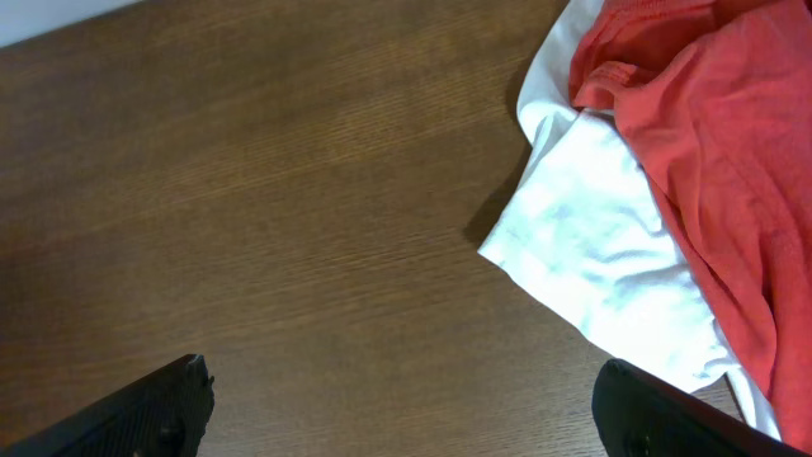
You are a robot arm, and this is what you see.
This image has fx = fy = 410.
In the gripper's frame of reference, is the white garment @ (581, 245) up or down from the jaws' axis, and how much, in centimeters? 3.6 cm down.
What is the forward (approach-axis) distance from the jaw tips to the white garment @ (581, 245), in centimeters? Roughly 13.8 cm.
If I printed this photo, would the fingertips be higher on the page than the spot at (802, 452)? Yes.
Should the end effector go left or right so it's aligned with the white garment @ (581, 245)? Right.
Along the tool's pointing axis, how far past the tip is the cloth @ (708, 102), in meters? Roughly 0.144 m.
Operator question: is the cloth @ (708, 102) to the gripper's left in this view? No.
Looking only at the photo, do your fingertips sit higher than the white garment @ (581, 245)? No.
